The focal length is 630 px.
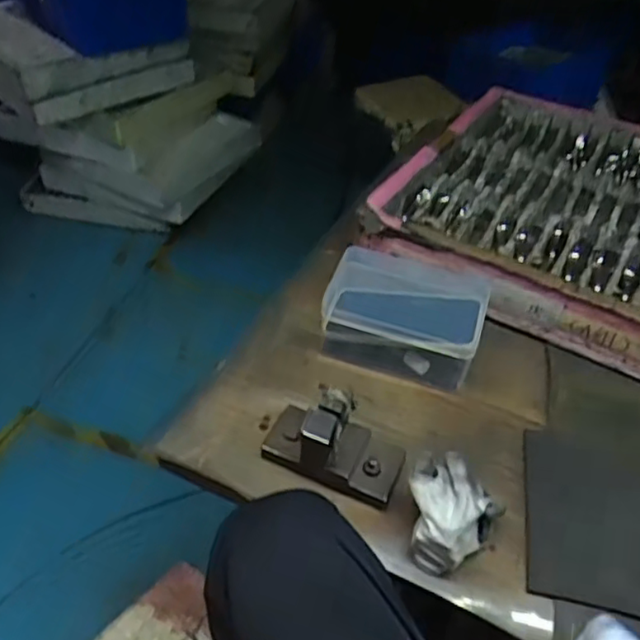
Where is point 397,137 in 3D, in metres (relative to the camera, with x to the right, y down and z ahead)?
(0.227, -0.538, 1.867)

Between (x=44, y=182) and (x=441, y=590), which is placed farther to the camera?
(x=44, y=182)

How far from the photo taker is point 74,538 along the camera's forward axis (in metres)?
1.50

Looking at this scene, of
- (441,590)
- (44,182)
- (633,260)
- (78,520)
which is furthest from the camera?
(44,182)

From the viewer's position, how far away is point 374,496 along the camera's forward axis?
592 millimetres

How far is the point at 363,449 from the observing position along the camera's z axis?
24.12 inches

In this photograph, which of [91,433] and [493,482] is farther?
[91,433]

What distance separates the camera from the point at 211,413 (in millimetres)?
670

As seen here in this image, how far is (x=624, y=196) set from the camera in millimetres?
1012

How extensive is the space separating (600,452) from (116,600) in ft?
4.17

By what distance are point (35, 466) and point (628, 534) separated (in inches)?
50.40

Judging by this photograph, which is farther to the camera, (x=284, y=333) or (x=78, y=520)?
(x=78, y=520)

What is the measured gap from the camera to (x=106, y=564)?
4.995 ft

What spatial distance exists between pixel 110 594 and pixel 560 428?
4.103 ft

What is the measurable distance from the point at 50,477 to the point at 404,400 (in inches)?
43.31

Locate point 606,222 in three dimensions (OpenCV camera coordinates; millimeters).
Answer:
(429, -146, 949)

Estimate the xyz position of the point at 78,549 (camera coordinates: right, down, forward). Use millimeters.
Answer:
(-571, 543, 1500)

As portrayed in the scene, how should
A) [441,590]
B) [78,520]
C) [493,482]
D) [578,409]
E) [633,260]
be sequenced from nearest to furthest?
[441,590]
[493,482]
[578,409]
[633,260]
[78,520]

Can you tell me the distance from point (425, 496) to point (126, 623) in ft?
1.90

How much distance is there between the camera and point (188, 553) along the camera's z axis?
156.2 centimetres

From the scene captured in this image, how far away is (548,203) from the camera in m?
1.00

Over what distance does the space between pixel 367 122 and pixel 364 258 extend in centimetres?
123.6

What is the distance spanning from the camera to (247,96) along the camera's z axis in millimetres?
2433
